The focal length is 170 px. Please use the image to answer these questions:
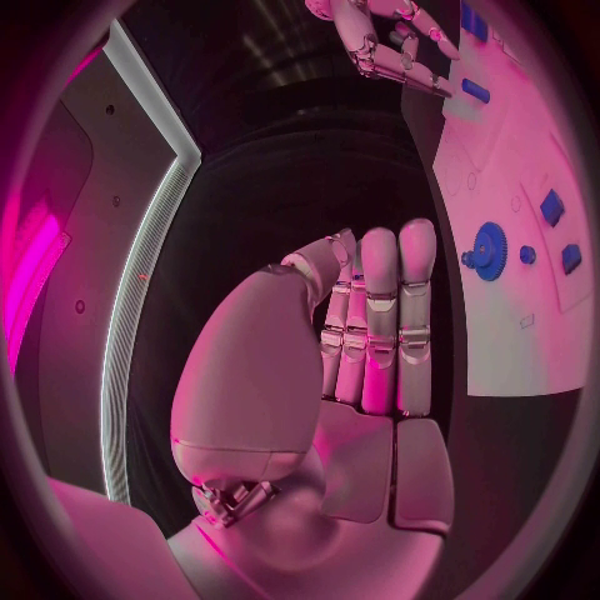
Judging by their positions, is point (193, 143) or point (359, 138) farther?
point (193, 143)

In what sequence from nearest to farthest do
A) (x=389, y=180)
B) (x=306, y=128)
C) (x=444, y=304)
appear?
(x=444, y=304), (x=389, y=180), (x=306, y=128)

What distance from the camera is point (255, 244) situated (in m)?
0.70

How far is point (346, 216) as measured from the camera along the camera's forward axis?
60.1cm

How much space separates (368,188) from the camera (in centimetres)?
61.3

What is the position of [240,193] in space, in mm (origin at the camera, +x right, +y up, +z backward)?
(-356, 498, -869)

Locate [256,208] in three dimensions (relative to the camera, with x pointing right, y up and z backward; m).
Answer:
(-0.224, 0.366, -0.774)

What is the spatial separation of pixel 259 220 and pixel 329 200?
1.068ft

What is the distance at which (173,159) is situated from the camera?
1.08 metres

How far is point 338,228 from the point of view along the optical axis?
0.60m

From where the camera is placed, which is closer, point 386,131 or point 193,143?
point 386,131

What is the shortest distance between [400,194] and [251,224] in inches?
26.07

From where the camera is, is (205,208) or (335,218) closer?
(335,218)

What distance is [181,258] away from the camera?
2.891 ft

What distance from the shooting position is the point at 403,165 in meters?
0.60

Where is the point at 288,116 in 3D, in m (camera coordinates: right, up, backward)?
(-0.110, 1.166, -1.039)

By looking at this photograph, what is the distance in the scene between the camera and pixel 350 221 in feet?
1.94

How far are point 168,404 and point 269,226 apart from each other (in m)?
0.85

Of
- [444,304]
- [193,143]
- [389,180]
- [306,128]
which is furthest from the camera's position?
[193,143]

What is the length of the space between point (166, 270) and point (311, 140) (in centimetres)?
113.3

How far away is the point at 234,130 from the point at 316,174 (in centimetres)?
112.2

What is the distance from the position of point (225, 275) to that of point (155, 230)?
3.026 ft

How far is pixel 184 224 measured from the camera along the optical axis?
3.311 ft
